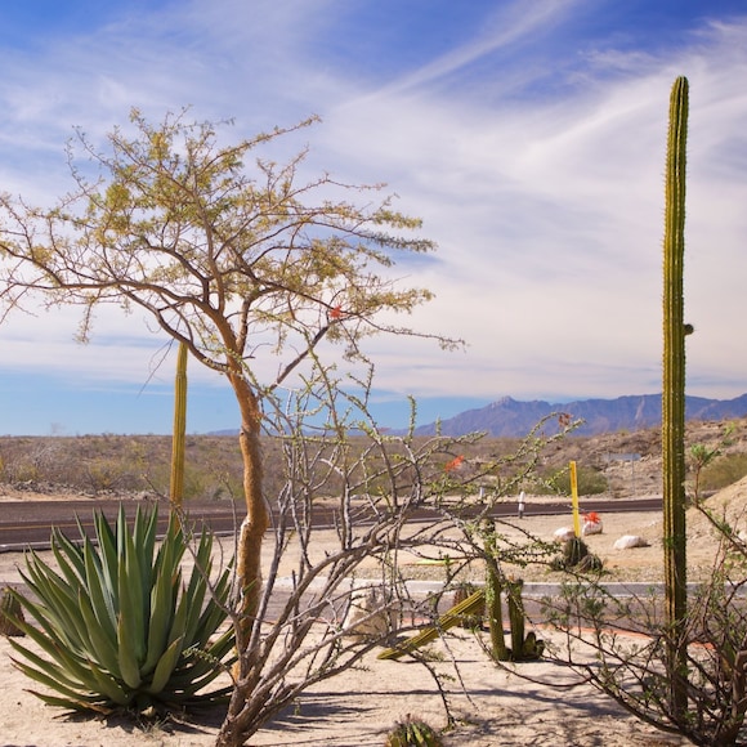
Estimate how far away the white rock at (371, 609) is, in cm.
491.0
